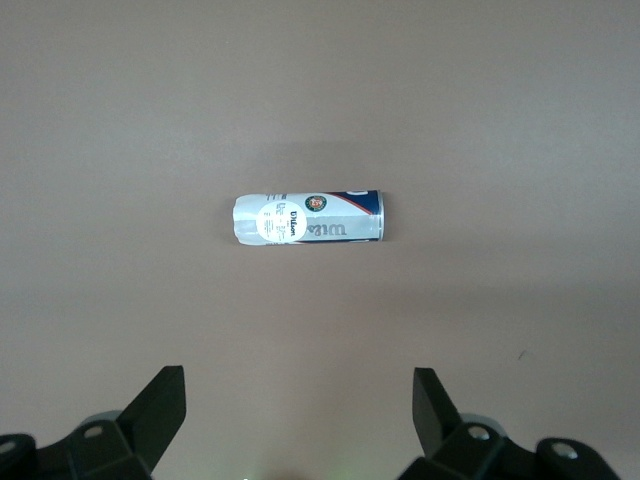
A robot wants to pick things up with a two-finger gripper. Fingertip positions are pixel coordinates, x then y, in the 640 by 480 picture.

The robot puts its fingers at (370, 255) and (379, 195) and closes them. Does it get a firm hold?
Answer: No

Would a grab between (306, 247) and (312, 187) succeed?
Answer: Yes

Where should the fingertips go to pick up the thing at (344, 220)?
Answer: [[307, 187], [310, 248]]

